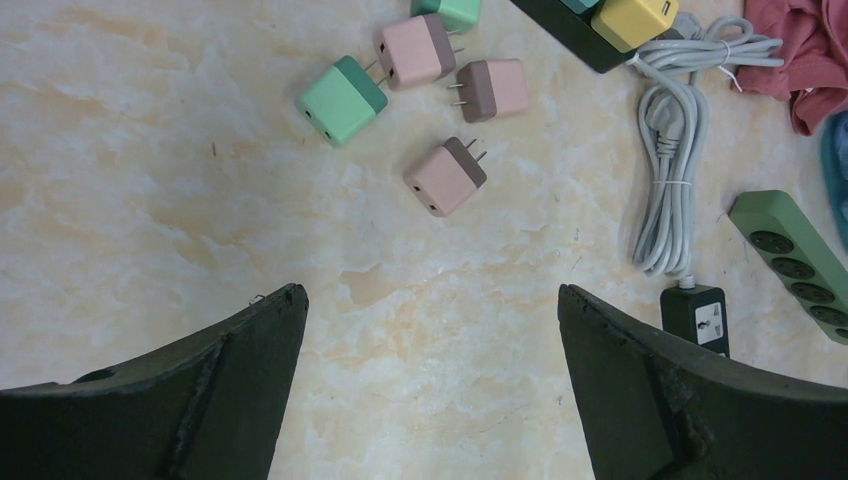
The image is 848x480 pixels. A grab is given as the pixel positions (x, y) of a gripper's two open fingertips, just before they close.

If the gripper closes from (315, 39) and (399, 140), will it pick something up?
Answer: Yes

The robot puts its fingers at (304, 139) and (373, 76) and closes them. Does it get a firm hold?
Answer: Yes

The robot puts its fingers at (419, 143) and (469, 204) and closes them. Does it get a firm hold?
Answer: Yes

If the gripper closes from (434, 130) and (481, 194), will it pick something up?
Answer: Yes

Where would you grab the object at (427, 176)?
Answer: [[408, 221], [472, 142]]

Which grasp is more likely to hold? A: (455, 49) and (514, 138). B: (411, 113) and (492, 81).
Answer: A

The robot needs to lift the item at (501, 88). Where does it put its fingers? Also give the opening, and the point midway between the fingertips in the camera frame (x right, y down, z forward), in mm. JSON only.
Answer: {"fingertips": [[476, 55], [493, 135]], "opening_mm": 62, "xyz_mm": [42, -112, 335]}

